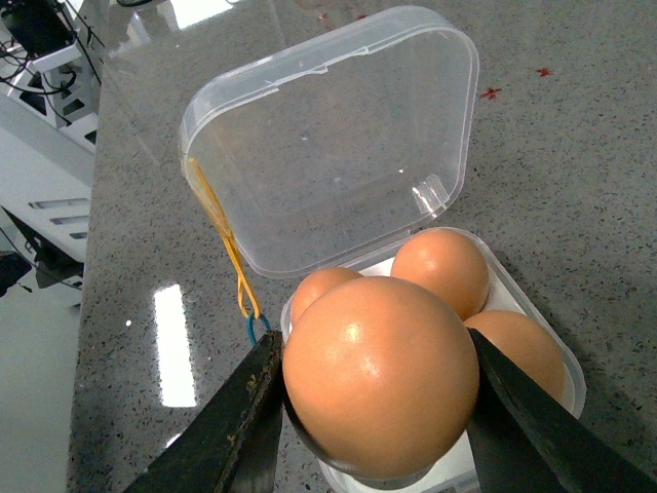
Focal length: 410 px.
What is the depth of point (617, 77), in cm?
29.0
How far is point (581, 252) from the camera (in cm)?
21.4
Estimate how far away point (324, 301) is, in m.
0.09
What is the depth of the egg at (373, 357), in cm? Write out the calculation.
Actual size ≈ 3.8 cm
Edge pixels: (340, 286), (426, 466)
Size in pixels = √((426 - 340)² + (466 - 286)²) = 199 px
Depth = focal length · actual size / size in pixels = 410 · 3.8 / 199 = 7.8 cm
